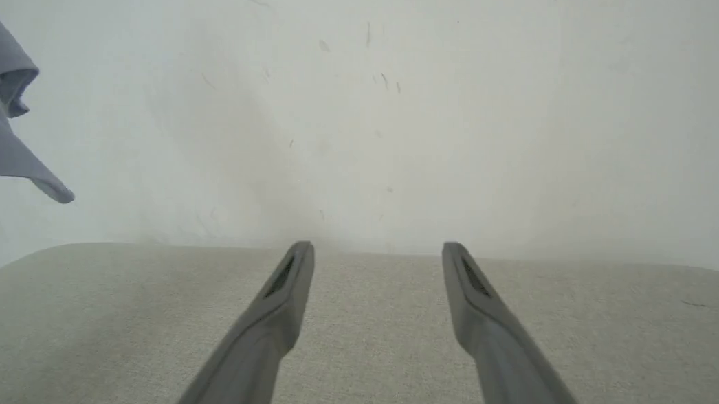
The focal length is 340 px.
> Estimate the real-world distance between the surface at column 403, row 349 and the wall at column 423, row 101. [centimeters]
~31.9 cm
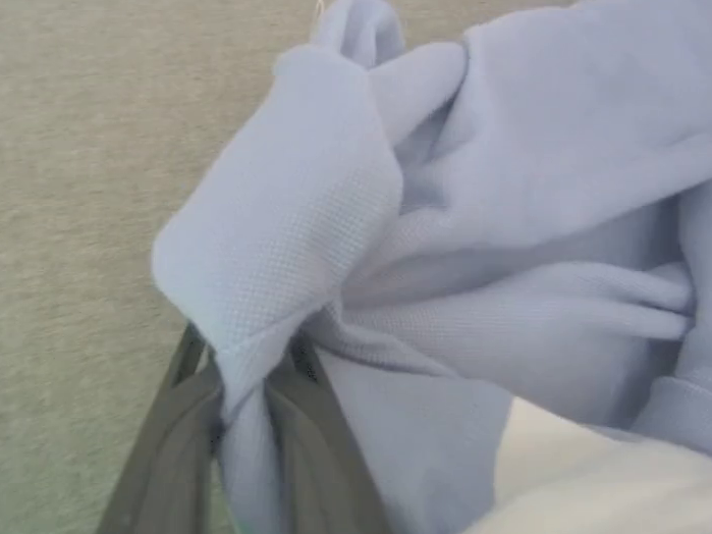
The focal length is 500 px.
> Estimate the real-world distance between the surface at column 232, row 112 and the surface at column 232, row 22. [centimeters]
~5.3 cm
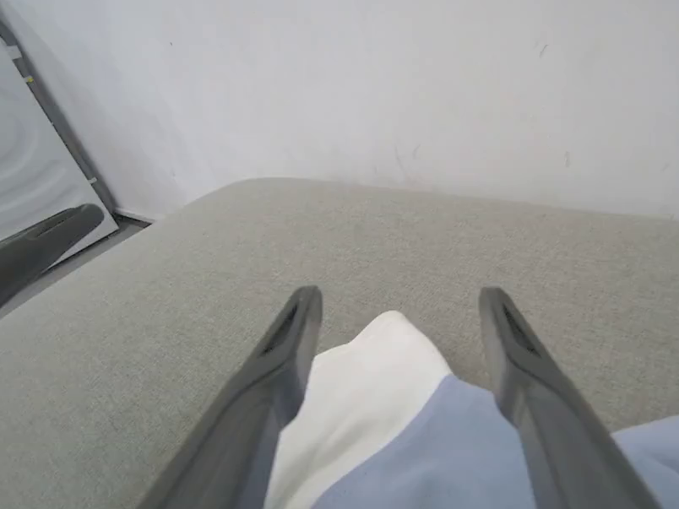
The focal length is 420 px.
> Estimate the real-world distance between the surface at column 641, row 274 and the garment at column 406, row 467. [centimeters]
~19.8 cm
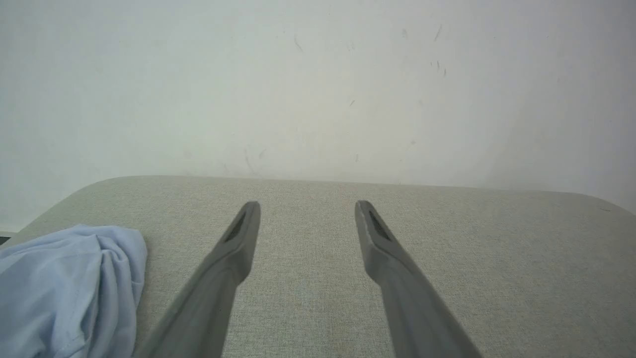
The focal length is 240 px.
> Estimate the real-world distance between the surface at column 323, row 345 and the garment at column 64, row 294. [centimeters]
~20.5 cm
